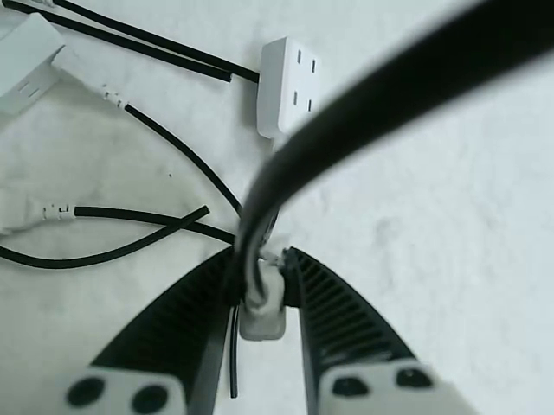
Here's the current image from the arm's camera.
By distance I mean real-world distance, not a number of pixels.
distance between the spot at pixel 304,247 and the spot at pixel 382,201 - 5.1 centimetres
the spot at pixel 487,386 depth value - 21.1 centimetres
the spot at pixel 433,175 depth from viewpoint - 22.2 centimetres
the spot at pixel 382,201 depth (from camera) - 21.9 centimetres
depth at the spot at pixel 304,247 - 21.5 centimetres
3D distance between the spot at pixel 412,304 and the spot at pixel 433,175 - 7.3 centimetres
